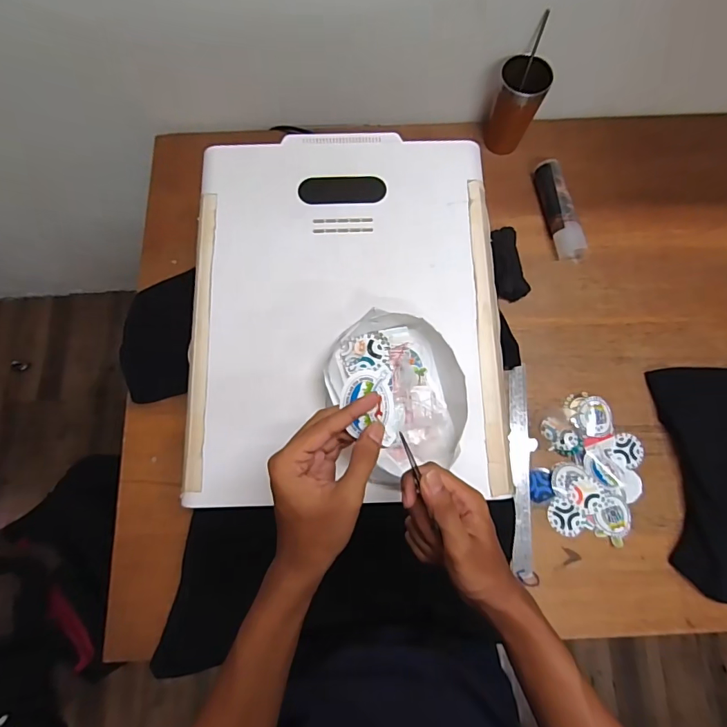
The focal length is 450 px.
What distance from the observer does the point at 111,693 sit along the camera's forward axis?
1.327m

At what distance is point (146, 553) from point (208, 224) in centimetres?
49.0

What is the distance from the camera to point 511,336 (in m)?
0.745

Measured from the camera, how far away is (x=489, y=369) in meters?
0.574

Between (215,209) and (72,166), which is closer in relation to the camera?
(215,209)

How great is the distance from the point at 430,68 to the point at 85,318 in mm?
1457

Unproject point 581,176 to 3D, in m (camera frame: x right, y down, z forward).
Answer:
(0.430, -0.369, 0.882)

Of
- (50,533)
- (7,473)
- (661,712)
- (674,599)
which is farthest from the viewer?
(7,473)

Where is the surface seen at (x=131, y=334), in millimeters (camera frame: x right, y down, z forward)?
(-387, -48, 747)

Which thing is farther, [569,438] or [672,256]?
[672,256]

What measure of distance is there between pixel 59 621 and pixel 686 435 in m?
1.060

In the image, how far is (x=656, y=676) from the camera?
1.317 metres

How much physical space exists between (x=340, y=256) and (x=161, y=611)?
56.9 centimetres

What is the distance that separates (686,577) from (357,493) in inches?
24.05

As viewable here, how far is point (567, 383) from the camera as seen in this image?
73.9 cm

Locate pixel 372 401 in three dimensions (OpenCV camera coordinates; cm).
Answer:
(0.8, 3.1, 36.4)

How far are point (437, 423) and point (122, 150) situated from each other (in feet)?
4.912

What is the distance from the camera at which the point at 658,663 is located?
1.323 m

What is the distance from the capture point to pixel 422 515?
0.384 metres

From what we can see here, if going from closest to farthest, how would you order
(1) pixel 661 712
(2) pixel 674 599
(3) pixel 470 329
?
1. (3) pixel 470 329
2. (2) pixel 674 599
3. (1) pixel 661 712

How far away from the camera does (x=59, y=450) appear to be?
1.500 metres

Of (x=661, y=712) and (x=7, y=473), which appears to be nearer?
(x=661, y=712)

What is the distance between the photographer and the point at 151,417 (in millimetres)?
714
